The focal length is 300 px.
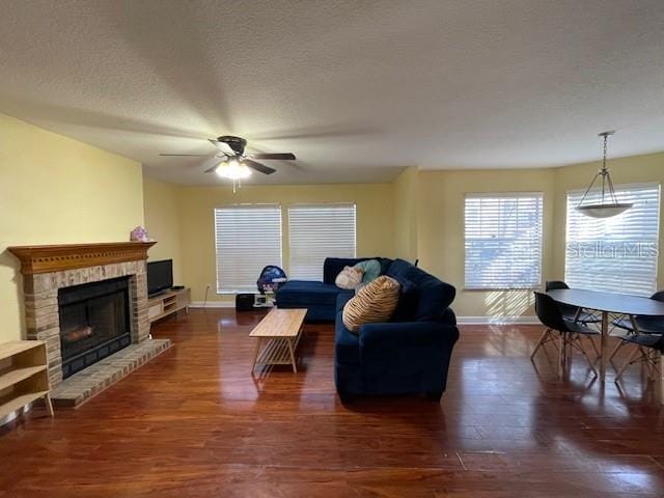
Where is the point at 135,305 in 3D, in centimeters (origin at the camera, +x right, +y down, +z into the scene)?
(-250, 72, 387)

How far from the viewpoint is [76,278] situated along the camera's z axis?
3.00 metres

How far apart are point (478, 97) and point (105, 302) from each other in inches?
169

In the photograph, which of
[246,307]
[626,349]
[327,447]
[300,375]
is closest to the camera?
[327,447]

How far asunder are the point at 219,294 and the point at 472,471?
5244 millimetres

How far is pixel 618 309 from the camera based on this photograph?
277cm

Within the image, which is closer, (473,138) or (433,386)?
(433,386)

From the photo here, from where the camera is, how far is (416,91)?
2.07m

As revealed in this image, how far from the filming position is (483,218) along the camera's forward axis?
4.77 meters

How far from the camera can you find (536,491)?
5.63ft

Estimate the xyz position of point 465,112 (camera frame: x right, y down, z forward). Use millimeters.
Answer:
(1065, -1090, 2432)

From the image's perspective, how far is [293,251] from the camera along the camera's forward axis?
596 cm

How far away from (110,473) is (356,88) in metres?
2.87

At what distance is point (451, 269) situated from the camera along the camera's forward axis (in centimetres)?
485

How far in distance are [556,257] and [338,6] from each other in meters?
4.99

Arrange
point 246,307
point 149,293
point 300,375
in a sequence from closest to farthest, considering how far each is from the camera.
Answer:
point 300,375
point 149,293
point 246,307

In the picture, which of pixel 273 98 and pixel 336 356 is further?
pixel 336 356

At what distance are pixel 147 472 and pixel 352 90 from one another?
108 inches

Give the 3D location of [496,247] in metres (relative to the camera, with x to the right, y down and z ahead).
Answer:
(2.58, -0.02, 4.78)

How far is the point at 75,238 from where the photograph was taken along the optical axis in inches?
121

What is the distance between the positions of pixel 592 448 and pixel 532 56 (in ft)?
8.24

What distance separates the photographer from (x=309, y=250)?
5.95 m

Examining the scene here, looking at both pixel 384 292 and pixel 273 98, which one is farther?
pixel 384 292
